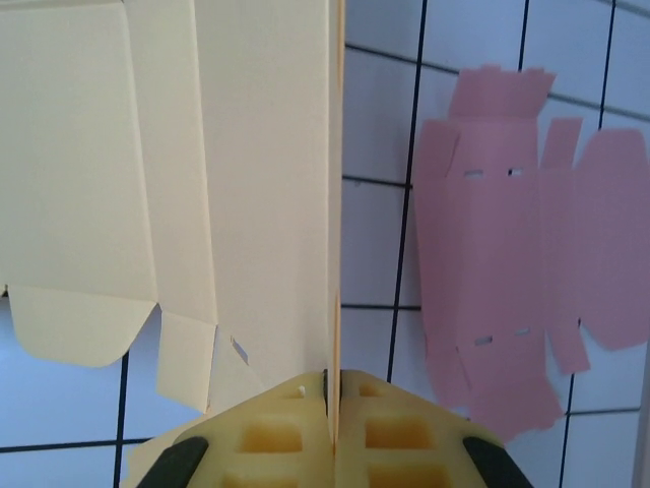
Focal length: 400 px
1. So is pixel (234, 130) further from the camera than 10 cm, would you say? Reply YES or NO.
YES.
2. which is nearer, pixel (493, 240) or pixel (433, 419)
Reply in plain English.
It looks like pixel (433, 419) is nearer.
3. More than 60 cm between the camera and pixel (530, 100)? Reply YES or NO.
NO.
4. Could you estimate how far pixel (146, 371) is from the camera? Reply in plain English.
27.5 cm from the camera.
